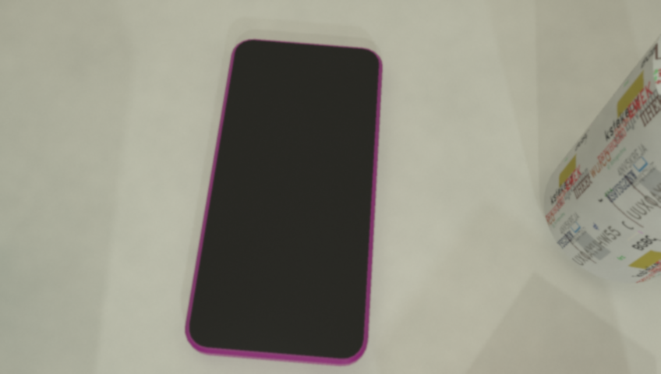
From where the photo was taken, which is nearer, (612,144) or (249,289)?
(612,144)

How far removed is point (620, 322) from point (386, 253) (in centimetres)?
10.6

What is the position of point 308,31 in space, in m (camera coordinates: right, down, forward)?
(-0.012, -0.083, 0.347)

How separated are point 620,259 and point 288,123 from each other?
159 mm

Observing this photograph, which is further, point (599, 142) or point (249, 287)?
point (249, 287)

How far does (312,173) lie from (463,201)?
7.2 cm

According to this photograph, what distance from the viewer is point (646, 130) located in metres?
0.212

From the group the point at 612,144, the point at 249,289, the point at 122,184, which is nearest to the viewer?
the point at 612,144

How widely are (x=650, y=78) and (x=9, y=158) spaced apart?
27.6cm

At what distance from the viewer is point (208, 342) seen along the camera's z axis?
270 mm

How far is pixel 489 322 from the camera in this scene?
28.5 cm

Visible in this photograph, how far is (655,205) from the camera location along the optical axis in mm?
227

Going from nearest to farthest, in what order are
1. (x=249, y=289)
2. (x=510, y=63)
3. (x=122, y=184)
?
(x=249, y=289) < (x=122, y=184) < (x=510, y=63)

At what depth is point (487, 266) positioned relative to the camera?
0.296 m

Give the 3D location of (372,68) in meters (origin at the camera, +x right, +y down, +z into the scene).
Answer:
(0.021, -0.060, 0.329)

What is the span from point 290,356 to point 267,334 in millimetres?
13

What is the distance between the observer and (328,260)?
28.6cm

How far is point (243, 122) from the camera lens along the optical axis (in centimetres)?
31.4

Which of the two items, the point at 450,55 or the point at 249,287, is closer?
the point at 249,287

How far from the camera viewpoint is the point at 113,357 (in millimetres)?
275

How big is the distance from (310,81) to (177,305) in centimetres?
12.5

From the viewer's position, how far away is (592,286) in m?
0.293

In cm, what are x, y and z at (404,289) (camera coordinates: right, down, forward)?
(3.3, 4.6, 29.0)
